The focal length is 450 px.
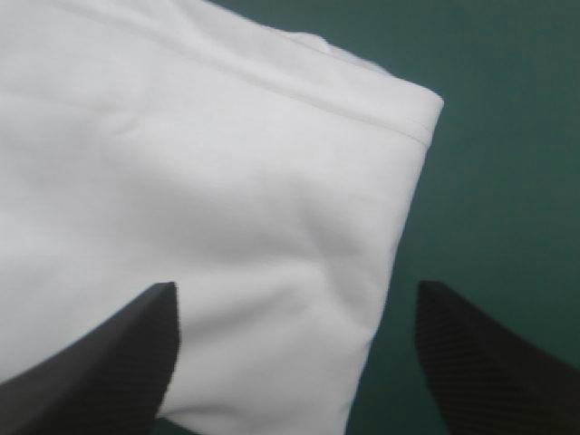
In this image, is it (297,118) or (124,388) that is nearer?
(124,388)

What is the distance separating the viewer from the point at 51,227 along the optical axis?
0.213 meters

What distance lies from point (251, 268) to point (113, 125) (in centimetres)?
9.4

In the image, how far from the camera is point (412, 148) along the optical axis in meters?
0.212

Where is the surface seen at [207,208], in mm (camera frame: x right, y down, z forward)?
(-39, 6, 212)

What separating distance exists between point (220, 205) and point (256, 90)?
5.7cm

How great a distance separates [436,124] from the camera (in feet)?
0.707

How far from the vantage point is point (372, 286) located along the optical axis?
21.0cm

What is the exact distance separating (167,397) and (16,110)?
15.2cm

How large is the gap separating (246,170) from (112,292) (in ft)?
0.280

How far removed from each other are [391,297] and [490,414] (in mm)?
136

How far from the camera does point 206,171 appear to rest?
0.695ft

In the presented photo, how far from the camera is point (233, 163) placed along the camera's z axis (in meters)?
0.212

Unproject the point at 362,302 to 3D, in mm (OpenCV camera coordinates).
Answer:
(34, 50, 210)

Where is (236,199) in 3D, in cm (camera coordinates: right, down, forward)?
(-2.5, 0.2, 21.2)

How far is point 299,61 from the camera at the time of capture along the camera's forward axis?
211 millimetres

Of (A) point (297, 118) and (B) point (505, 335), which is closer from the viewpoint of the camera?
(B) point (505, 335)

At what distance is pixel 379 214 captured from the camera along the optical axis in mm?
211

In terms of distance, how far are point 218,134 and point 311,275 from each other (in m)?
0.080

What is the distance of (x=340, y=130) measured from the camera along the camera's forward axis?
211mm

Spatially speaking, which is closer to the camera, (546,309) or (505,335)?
(505,335)
